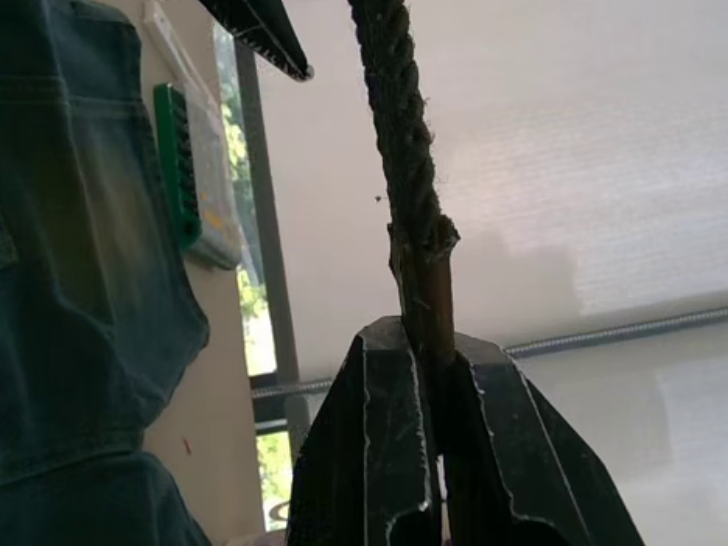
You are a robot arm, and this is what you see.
is point (x=248, y=120) nearer to camera compared to point (x=89, y=266)
A) No
B) Yes
-> A
Has point (x=77, y=344) got more than 20 in of space between it and the camera?
A) Yes
B) No
-> B
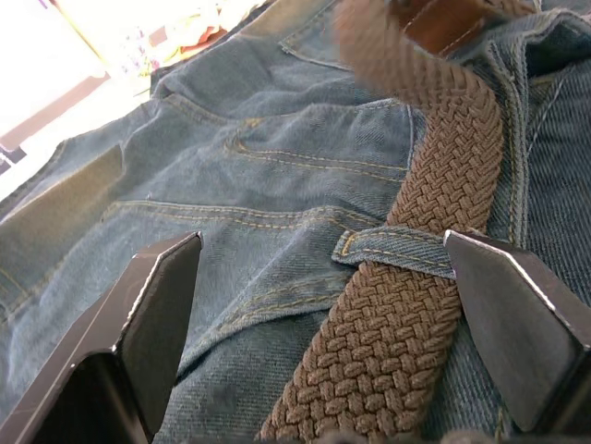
is point (x=67, y=289) nearer to camera compared to point (x=197, y=260)
A) Yes
B) No
-> B
Has point (x=420, y=289) got more than 7.4 in of space between it and the camera?
A) Yes
B) No
-> B
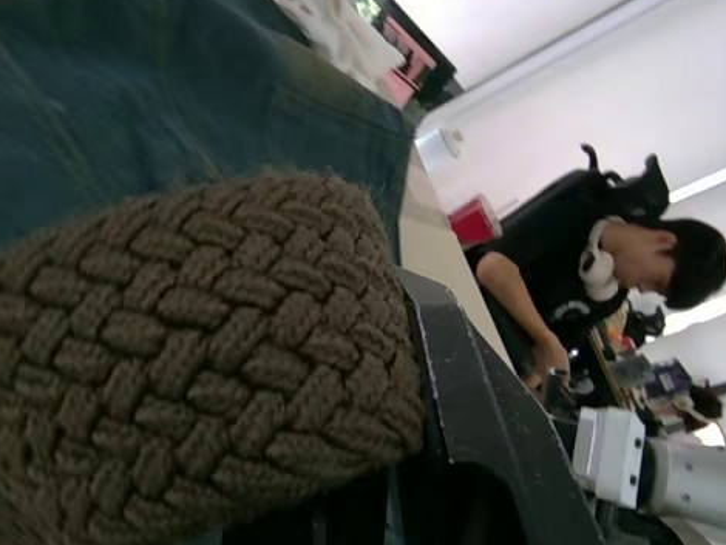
is point (x=141, y=152) nearer to camera compared to point (x=678, y=484)
A) No
B) Yes
-> B
Has point (x=629, y=443) got more than 35 in of space between it and the camera?
A) No
B) Yes
-> A
